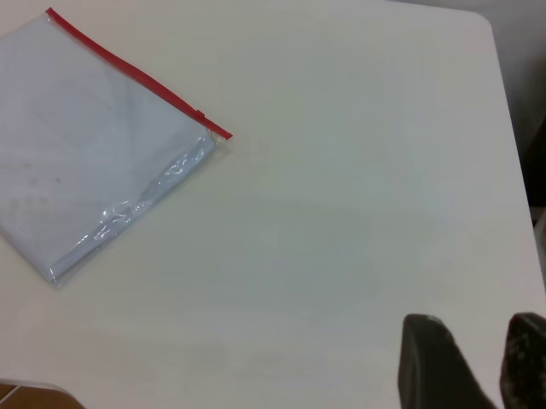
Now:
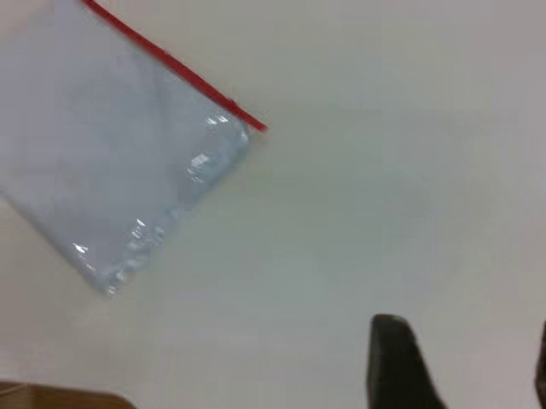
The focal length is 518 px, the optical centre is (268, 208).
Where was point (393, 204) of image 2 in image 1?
[351, 209]
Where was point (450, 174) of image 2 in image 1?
[403, 186]
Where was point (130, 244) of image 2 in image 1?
[86, 236]
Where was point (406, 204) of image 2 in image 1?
[363, 210]
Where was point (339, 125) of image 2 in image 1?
[300, 139]
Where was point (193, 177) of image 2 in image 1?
[156, 178]
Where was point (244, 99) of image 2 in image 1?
[211, 112]
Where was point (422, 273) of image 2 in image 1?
[378, 273]
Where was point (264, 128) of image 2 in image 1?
[229, 136]
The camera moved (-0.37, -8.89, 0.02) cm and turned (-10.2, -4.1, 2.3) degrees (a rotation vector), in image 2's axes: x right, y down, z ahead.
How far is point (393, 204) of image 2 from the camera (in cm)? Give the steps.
Same point in image 1: (351, 209)
Lens distortion: small
With the camera's turn undone = (351, 209) rotated by (10.2, 4.1, -2.3) degrees = (389, 111)
Shift in y = 111 − 204 = -93 px
Pixels from centre = 111 − 208 = -97 px
Depth = (focal length × move down − pixels from centre × move ahead) ÷ shift = (518 × (-8.89) − (-97) × 0.02) ÷ (-93) = (-4605.02 − (-1.94)) ÷ (-93) = -4603.08 ÷ (-93) = 49.5 cm
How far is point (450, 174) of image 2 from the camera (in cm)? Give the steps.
Same point in image 1: (403, 186)
Lens distortion: small
With the camera's turn undone = (403, 186) rotated by (10.2, 4.1, -2.3) degrees = (445, 84)
Shift in y = 84 − 174 = -90 px
Pixels from centre = 84 − 208 = -124 px
Depth = (focal length × move down − pixels from centre × move ahead) ÷ shift = (518 × (-8.89) − (-124) × 0.02) ÷ (-90) = (-4605.02 − (-2.48)) ÷ (-90) = -4602.54 ÷ (-90) = 51.1 cm
